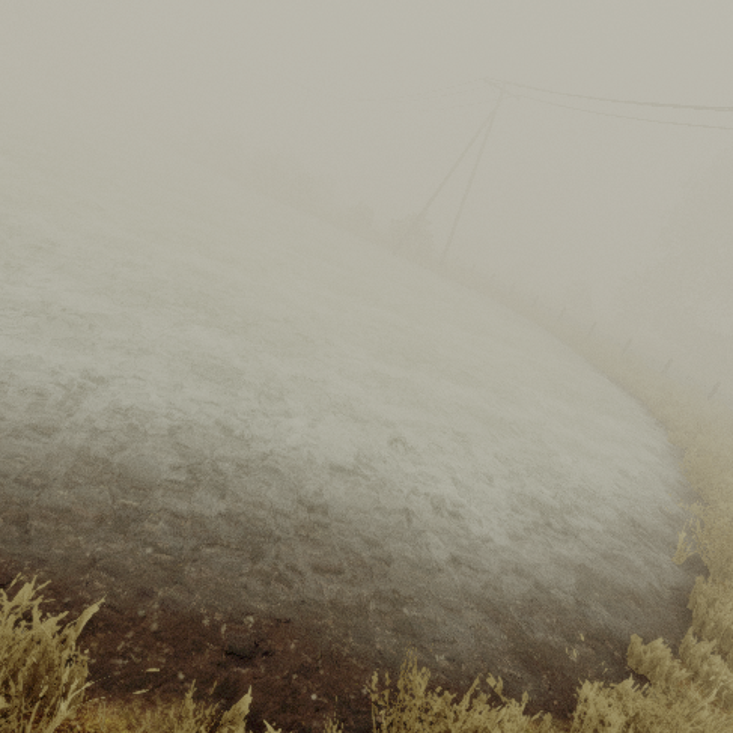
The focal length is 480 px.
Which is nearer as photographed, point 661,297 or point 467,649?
point 467,649

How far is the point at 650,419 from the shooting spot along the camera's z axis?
46.5 ft

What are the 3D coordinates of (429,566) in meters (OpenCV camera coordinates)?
(0.61, 1.90, 4.51)

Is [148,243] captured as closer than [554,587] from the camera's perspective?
No

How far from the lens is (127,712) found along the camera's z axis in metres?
2.62

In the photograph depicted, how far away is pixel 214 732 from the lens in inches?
104

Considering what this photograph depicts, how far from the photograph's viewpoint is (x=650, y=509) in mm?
7630

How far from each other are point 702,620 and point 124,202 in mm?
18358

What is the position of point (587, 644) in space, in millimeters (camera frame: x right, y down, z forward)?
(2006, 2519, 4160)

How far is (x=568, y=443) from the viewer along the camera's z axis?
376 inches

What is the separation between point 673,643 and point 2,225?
41.0 feet

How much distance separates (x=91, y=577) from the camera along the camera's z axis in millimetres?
3315

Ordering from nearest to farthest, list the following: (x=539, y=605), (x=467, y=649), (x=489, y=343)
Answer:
1. (x=467, y=649)
2. (x=539, y=605)
3. (x=489, y=343)

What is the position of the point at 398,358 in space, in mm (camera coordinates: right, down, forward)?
(766, -163, 11018)

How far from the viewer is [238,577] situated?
3690 millimetres

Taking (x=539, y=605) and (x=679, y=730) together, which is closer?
(x=679, y=730)

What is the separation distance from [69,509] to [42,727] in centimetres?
180

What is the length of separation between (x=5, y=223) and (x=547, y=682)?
461 inches

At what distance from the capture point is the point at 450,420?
8494 mm

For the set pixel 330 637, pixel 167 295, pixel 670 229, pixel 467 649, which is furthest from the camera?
pixel 670 229

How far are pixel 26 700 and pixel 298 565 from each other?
1859 millimetres

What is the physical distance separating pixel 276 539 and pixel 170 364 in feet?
11.4

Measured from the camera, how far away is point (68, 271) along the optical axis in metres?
8.77
